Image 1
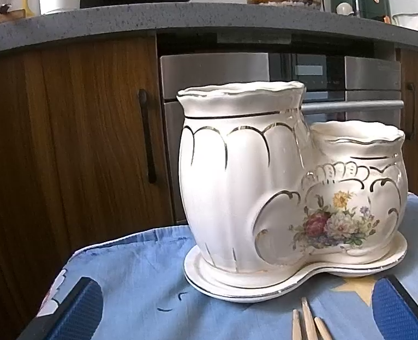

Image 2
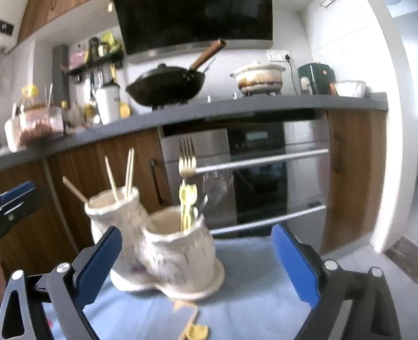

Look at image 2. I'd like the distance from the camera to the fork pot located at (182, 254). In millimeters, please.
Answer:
197 mm
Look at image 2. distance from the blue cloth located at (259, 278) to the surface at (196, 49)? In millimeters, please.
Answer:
1155 mm
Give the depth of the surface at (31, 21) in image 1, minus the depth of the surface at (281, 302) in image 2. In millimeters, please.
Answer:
220 mm
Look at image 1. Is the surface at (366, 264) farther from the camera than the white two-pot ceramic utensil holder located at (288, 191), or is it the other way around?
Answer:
the surface at (366, 264)
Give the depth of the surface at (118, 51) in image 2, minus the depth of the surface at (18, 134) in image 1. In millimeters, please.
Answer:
403 mm
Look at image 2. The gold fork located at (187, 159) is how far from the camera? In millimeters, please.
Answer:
290 mm
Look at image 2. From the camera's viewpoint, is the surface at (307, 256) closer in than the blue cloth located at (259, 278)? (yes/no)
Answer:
yes
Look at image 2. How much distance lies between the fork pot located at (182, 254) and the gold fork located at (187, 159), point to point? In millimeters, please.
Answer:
145 mm
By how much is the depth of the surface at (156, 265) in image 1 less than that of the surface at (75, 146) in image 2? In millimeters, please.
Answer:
249 mm
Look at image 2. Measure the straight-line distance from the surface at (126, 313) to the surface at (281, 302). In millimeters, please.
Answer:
216 mm
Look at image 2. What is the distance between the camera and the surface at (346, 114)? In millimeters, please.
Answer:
580 mm
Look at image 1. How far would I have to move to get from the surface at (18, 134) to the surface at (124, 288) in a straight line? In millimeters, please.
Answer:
351 mm
